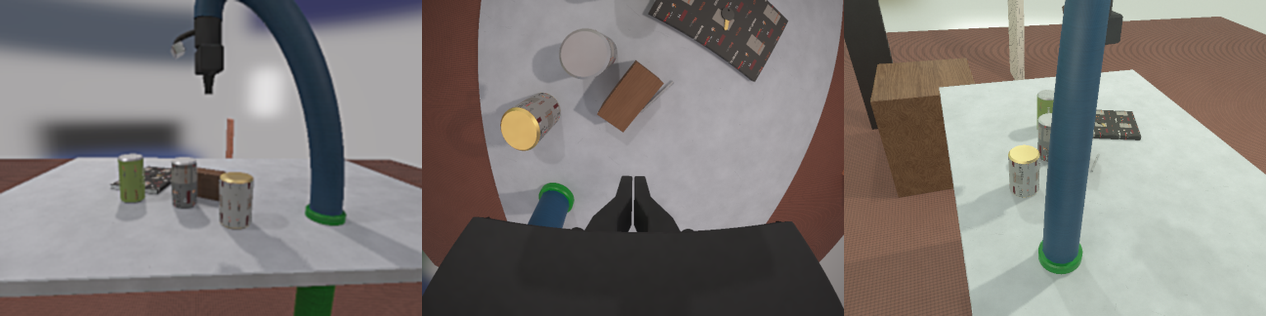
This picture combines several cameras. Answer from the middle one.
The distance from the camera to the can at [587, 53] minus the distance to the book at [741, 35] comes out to -6.9 centimeters.
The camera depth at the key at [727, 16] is 27.6 centimeters.
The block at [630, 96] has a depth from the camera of 29.8 centimeters.
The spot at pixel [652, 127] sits 40.1 centimeters from the camera.
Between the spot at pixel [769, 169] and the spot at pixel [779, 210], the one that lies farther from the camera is the spot at pixel [779, 210].
